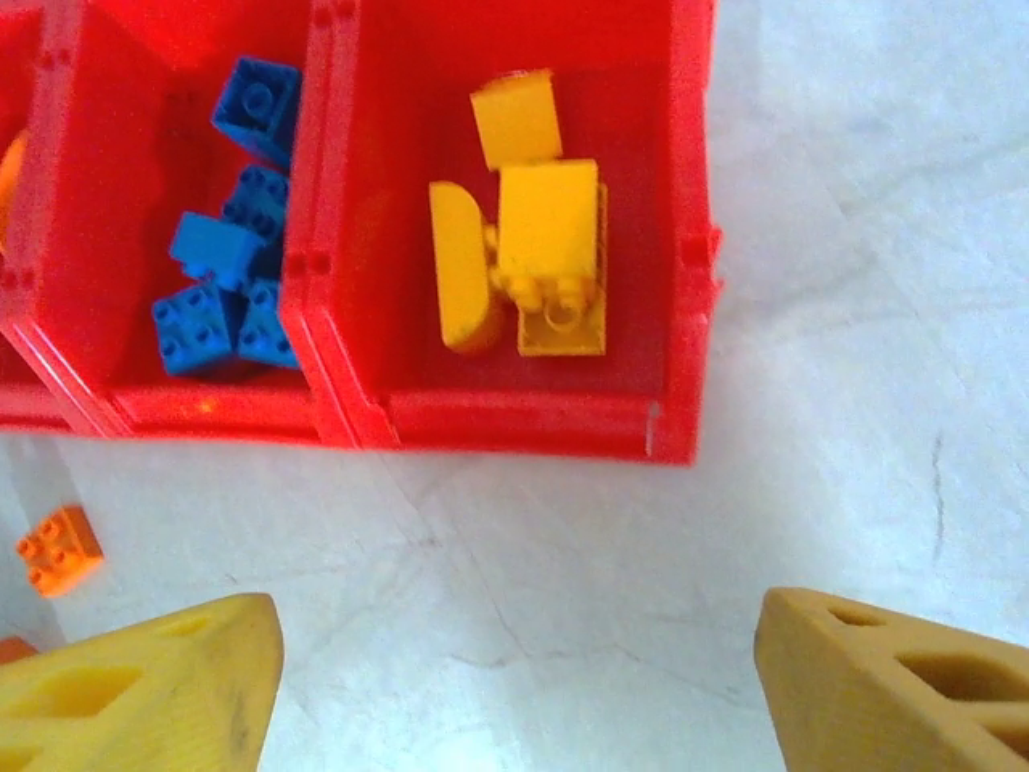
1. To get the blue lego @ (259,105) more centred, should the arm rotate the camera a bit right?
no
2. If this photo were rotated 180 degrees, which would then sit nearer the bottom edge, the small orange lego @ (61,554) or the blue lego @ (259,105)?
the blue lego
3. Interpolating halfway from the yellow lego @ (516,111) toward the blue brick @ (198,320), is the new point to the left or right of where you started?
left
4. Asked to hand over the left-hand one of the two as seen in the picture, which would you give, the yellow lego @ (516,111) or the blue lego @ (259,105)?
the blue lego
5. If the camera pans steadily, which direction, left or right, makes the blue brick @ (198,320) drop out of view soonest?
right
